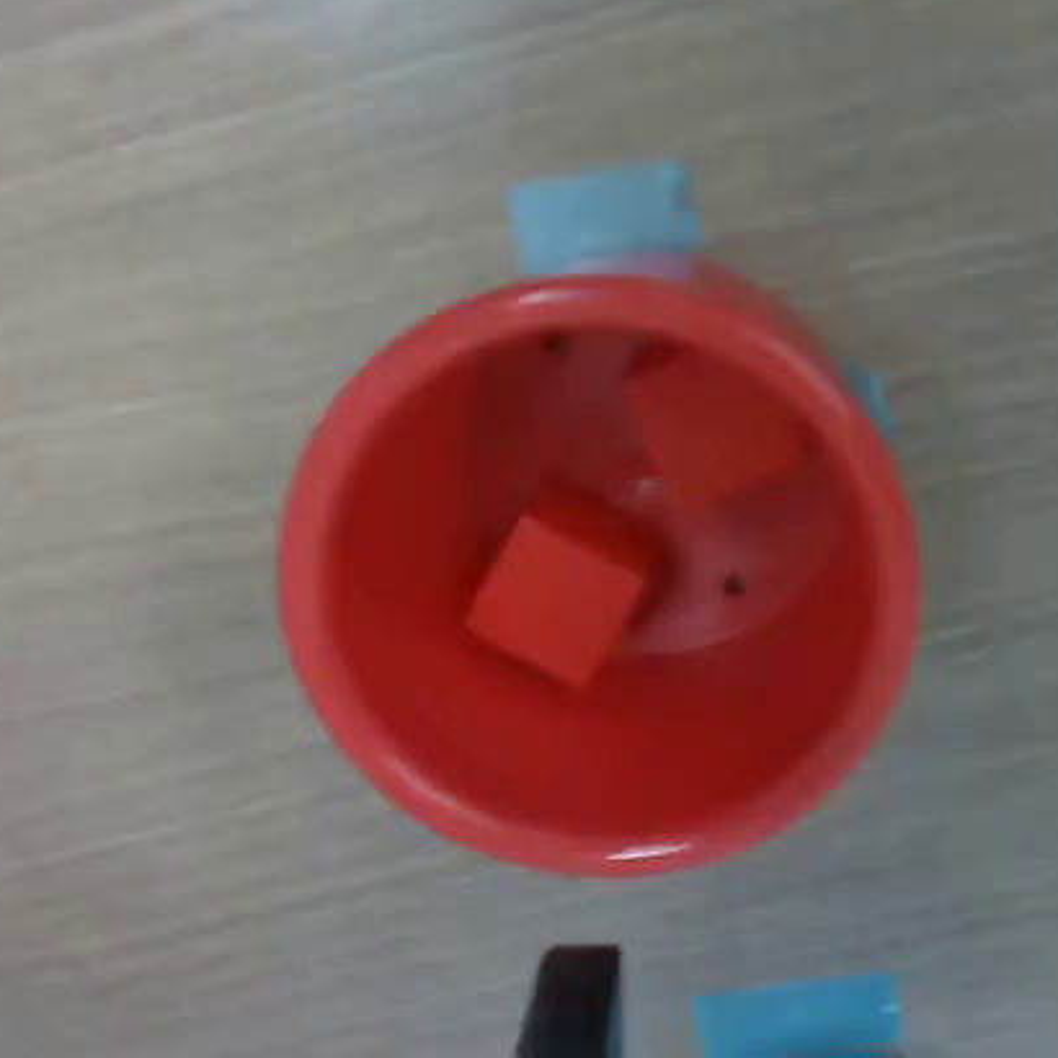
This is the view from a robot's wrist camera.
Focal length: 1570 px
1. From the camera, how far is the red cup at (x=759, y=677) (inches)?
Approximately 11.2 in.
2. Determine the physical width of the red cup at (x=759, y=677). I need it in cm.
That'd be about 9.5 cm.
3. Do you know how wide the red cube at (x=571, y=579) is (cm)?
That'd be about 2.6 cm.
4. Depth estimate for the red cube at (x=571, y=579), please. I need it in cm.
It's 27.7 cm away.
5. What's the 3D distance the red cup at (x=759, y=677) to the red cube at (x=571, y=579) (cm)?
Roughly 3.9 cm in a straight line.
